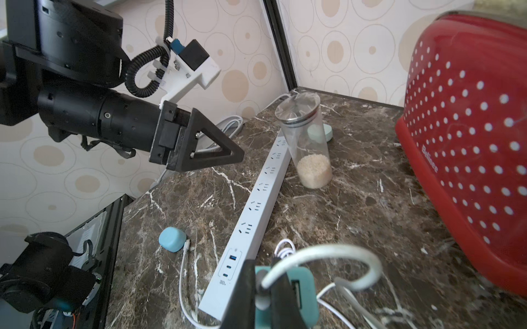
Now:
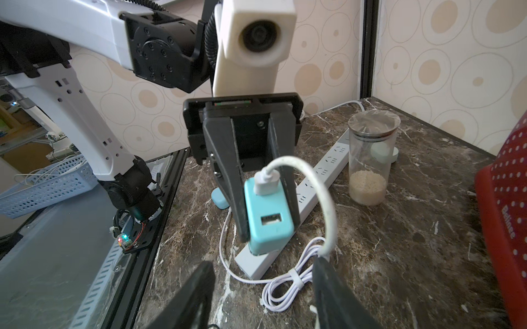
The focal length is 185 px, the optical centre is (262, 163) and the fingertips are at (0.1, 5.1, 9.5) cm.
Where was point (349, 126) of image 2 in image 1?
[277, 117]
